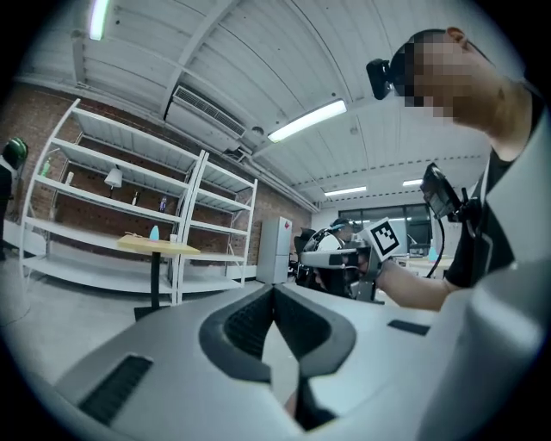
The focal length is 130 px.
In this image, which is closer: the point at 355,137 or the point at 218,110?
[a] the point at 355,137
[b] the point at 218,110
b

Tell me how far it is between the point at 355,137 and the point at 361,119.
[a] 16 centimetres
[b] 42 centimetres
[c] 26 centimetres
b

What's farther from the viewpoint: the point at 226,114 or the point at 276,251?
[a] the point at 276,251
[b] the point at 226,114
a

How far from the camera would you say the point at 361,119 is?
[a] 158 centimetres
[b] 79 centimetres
a

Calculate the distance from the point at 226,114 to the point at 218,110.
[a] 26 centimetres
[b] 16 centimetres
a

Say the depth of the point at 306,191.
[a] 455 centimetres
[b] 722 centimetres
a

